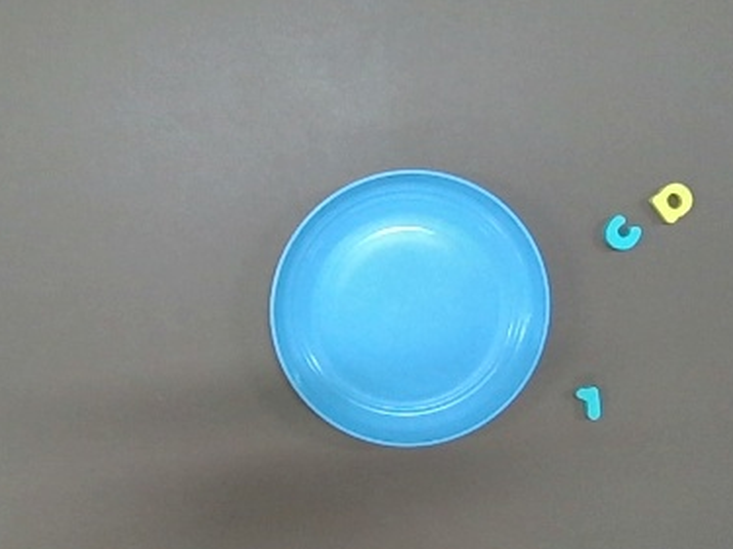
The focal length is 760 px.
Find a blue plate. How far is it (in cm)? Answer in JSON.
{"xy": [411, 299], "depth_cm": 55.4}
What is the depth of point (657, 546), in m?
0.586
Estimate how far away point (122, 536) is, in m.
0.589
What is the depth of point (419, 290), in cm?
55.3
